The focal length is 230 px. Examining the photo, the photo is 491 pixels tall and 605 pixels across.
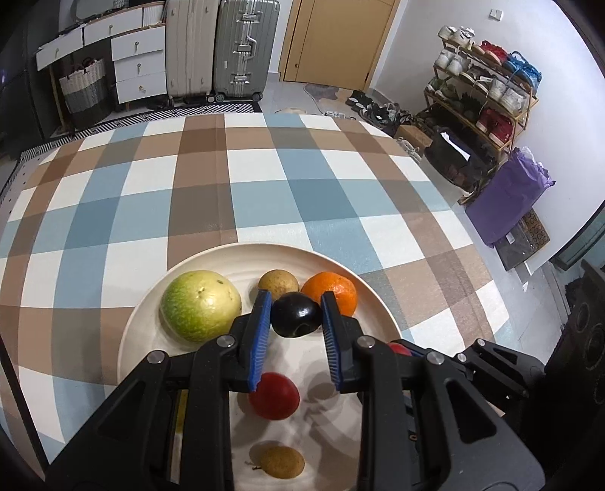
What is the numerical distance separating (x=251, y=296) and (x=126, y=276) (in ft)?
0.366

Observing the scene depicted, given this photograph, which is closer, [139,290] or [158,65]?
[139,290]

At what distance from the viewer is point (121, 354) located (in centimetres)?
10.1

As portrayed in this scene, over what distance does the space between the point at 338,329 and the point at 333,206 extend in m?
0.179

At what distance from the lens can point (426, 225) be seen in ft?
0.888

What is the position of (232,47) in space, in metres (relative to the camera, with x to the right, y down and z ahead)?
(-0.370, -1.101, 0.976)

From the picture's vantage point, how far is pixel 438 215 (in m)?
0.292

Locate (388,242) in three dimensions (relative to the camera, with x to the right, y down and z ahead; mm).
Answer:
(99, 7, 238)

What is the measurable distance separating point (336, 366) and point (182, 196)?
215 millimetres

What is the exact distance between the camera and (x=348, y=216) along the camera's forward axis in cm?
24.8

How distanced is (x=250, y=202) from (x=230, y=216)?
0.091 ft

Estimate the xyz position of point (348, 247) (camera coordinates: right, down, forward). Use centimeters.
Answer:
(5.1, 1.0, 22.3)

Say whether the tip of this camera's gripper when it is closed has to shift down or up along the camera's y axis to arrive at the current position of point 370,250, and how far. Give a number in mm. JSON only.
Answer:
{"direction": "up", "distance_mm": 21}

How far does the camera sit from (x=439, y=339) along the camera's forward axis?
17.9 centimetres

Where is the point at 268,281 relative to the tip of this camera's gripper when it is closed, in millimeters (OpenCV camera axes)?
(-19, -5, 25)

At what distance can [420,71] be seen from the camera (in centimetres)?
135.7

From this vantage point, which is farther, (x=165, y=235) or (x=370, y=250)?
(x=370, y=250)

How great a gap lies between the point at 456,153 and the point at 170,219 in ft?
2.780

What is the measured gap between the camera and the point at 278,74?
5.429 feet

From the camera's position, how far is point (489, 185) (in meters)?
0.919

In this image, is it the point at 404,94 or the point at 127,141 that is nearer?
the point at 127,141

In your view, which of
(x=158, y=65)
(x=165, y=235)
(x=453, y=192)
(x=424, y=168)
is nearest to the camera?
(x=165, y=235)

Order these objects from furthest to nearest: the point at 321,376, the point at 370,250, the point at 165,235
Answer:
the point at 370,250 > the point at 165,235 > the point at 321,376

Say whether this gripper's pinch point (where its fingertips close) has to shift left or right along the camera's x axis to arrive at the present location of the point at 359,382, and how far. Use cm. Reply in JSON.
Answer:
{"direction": "right", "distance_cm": 2.1}

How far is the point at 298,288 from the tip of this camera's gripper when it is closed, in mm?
33

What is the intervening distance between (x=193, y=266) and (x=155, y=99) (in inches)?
61.43

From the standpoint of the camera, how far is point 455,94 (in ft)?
3.264
